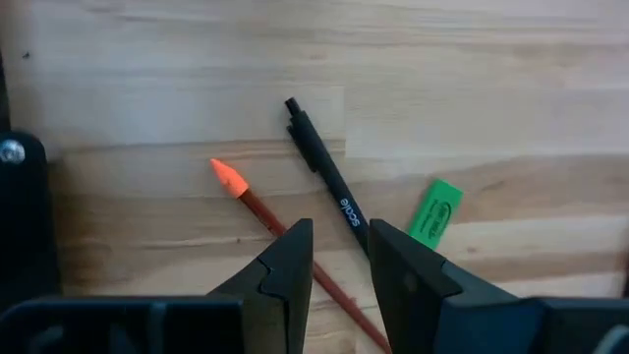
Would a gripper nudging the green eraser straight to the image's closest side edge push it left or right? right
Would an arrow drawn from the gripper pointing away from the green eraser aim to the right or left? left
